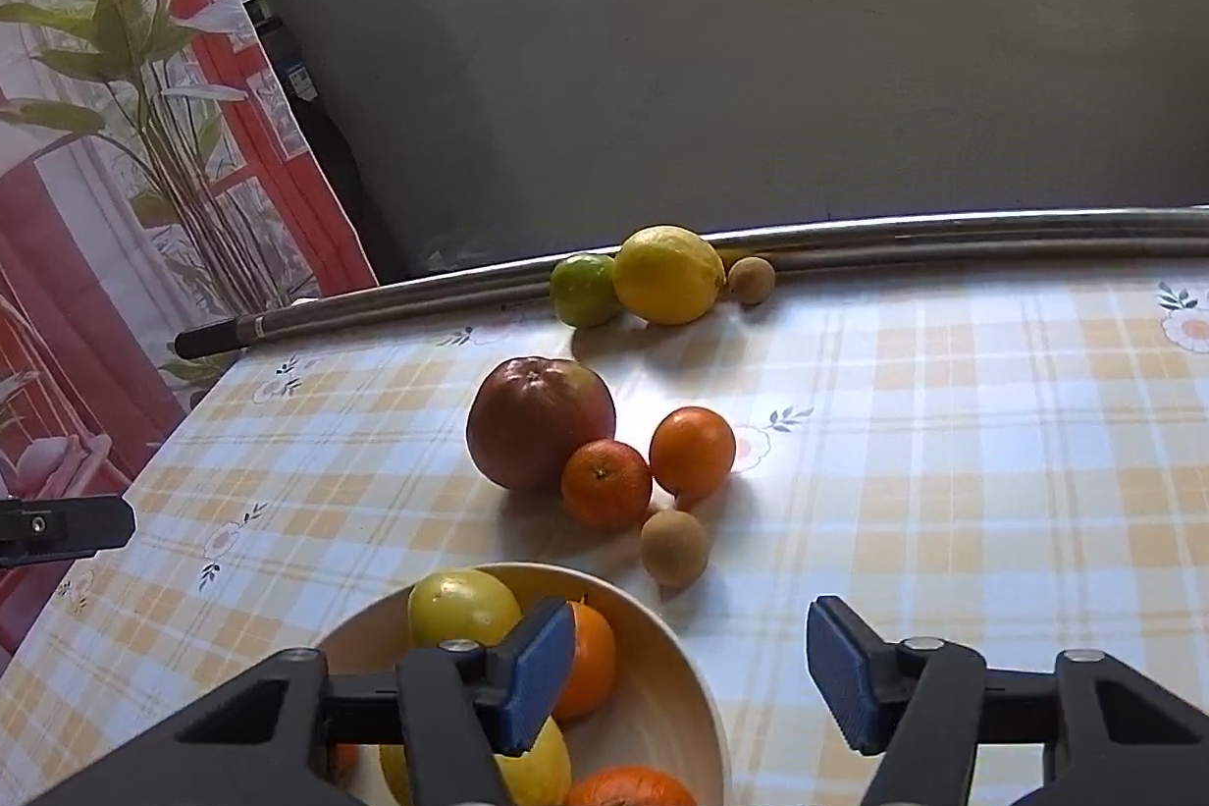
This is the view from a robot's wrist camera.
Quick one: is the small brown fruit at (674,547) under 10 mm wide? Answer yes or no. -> no
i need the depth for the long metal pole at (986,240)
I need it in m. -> It's 0.380 m away.
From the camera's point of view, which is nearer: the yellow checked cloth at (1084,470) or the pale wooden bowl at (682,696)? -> That's the pale wooden bowl.
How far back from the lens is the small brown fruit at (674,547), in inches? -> It's 10.7 in away.
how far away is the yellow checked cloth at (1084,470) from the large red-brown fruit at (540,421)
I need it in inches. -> 9.0 in or so.
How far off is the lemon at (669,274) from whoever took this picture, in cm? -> Somewhere near 39.4 cm.
